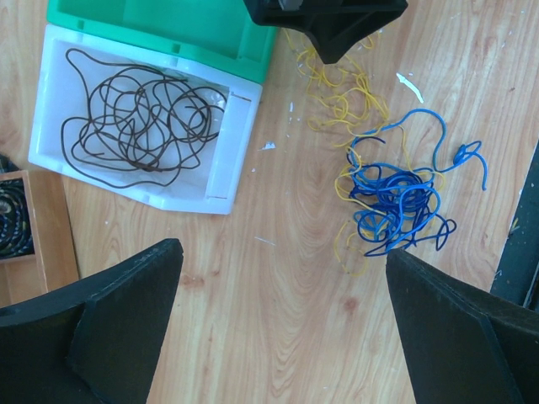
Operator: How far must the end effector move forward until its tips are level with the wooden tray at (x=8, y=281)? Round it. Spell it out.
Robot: Five inches
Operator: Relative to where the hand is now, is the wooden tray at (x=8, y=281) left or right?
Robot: Left
